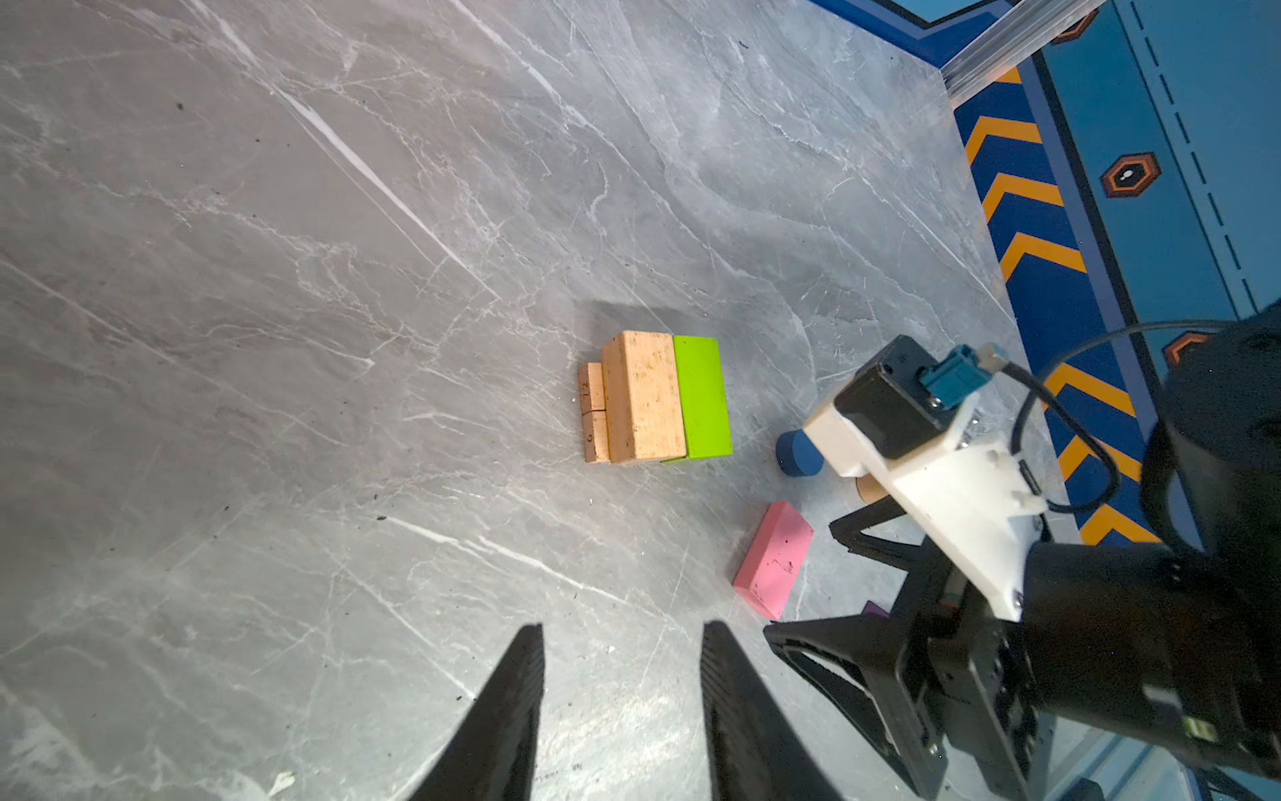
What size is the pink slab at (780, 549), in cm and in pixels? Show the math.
True span ≈ 6.3 cm
Opposite edges: (753, 607), (798, 513)
Apparent span = √((798 − 753)² + (607 − 513)²) = 104 px
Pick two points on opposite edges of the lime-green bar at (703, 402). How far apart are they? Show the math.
True span ≈ 6.1 cm
Opposite edges: (697, 337), (709, 457)
Apparent span = √((709 − 697)² + (457 − 337)²) = 121 px
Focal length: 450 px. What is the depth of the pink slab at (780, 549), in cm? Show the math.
Distance from the camera = focal length × true span ÷ apparent span = 450 × 6.3 ÷ 104 = 27.3 cm
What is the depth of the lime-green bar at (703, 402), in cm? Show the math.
Distance from the camera = focal length × true span ÷ apparent span = 450 × 6.1 ÷ 121 = 22.7 cm
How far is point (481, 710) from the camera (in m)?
0.07
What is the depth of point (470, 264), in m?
0.24
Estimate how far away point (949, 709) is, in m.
0.16
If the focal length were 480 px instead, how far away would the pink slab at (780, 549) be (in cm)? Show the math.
Distance from the camera = focal length × true span ÷ apparent span = 480 × 6.3 ÷ 104 = 29.1 cm
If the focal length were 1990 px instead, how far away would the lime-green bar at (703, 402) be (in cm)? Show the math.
Distance from the camera = focal length × true span ÷ apparent span = 1990 × 6.1 ÷ 121 = 100.3 cm
